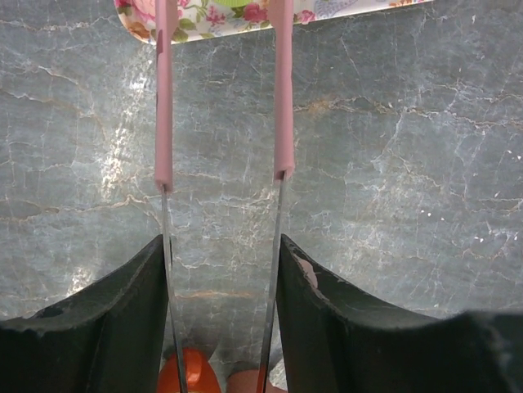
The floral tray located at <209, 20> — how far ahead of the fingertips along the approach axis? 13.8 centimetres.
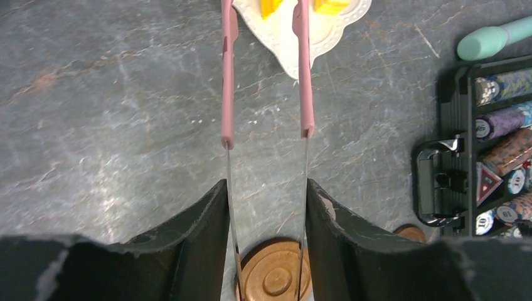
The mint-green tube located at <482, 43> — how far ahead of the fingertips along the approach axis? 27.3 centimetres.
